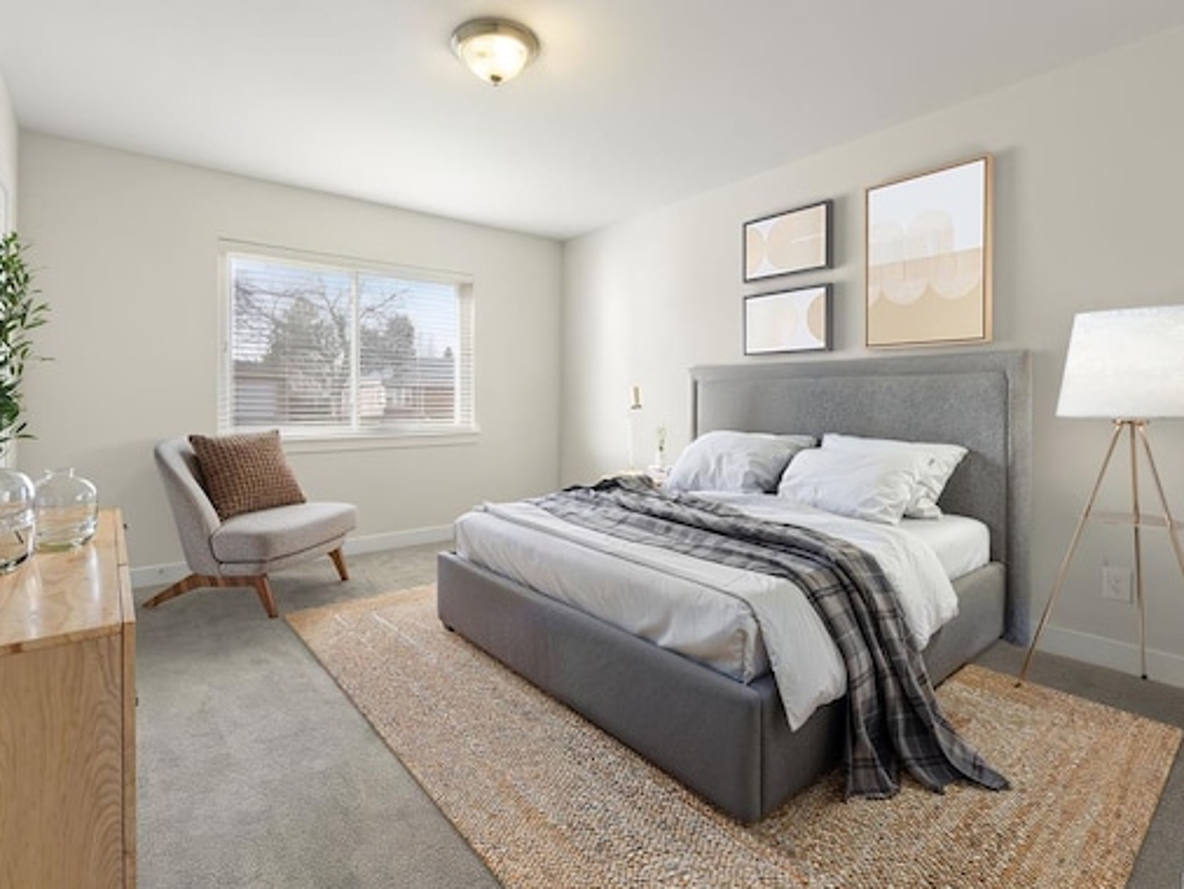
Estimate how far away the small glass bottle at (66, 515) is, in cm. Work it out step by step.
Edges: (66, 468), (66, 550)
Actual span ~ 19.8 cm
Apparent span = 550 - 468 = 82 px
Focal length ~ 630 px
Distance = focal length * actual span / apparent span = 630 * 19.8 / 82 = 152.1 cm
